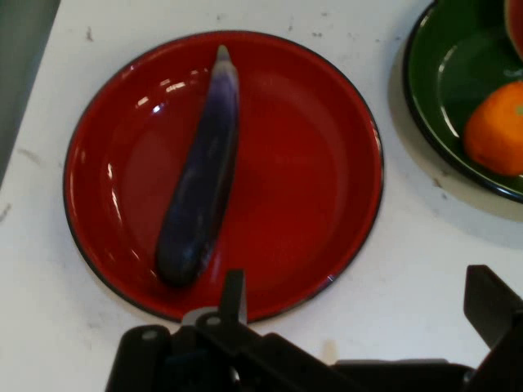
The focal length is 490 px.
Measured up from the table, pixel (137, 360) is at 26 centimetres.
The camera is 37 centimetres above the table.
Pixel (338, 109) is 2 centimetres above the table.
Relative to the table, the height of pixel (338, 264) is 3 centimetres.
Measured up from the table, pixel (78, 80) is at 0 centimetres.
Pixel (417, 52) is 2 centimetres above the table.
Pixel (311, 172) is 0 centimetres above the table.
